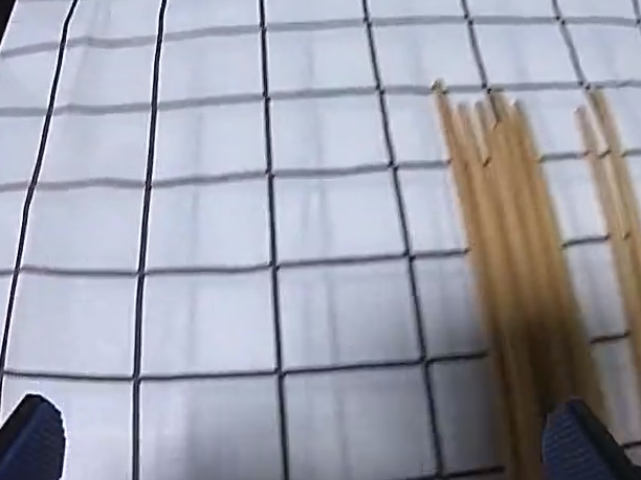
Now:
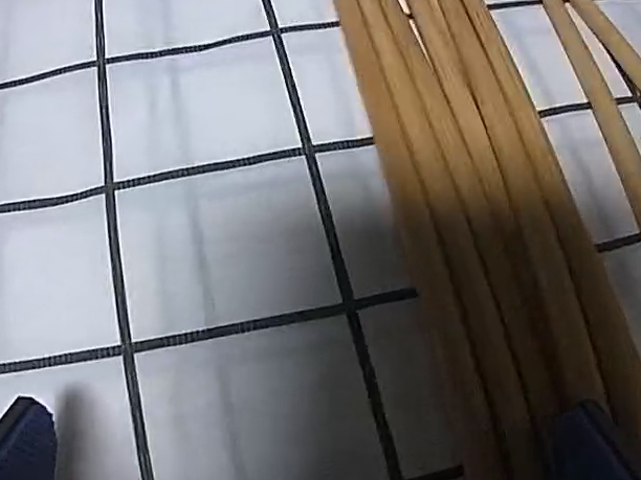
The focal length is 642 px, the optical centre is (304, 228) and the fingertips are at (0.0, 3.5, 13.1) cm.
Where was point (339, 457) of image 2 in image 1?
[413, 460]
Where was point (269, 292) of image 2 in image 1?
[377, 348]
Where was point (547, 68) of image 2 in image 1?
[581, 208]
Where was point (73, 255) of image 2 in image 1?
[246, 309]
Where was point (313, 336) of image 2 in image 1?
[403, 378]
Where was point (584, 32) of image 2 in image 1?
[613, 181]
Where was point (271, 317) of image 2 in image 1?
[378, 363]
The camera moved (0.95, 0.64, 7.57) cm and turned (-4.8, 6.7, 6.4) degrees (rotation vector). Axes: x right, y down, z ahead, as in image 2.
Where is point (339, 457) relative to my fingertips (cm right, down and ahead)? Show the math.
Match in image 1: (413, 460)
Lens distortion: too large to triangulate
Depth by eye ≈ 11.8 cm
Right of the camera ≈ 0.7 cm
Down from the camera ≈ 4.4 cm
Offset = (right, down, depth) − fingertips = (0.7, 4.4, 11.8) − (0.0, 3.5, 13.1) = (0.7, 0.9, -1.3) cm
Is that point where the fingertips would close? yes
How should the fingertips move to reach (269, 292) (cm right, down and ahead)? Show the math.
Match in image 1: (377, 348)
Lens distortion: small
Without the rotation = (377, 348) rotated by (4.8, -6.7, -6.4) degrees = (311, 288)
Shift in x = 311 − 269 = 42 px
Pixels from centre = 311 − 304 = 7 px
Depth = (focal length × move right − pixels from centre × move ahead) ÷ shift = (642 × 0.95 − 7 × 7.57) ÷ 42 = (609.9 − 52.99) ÷ 42 = 556.91 ÷ 42 = 13.3 cm
Right of the camera = (x − centre x) × depth ÷ focal length = (269 − 304) × 13.3 ÷ 642 = -0.7 cm
Down from the camera = (y − centre y) × depth ÷ focal length = (292 − 228) × 13.3 ÷ 642 = 1.3 cm
Offset = (right, down, depth) − fingertips = (-0.7, 1.3, 13.3) − (0.0, 3.5, 13.1) = (-0.7, -2.2, 0.2) cm
Is that point where the fingertips would close? no
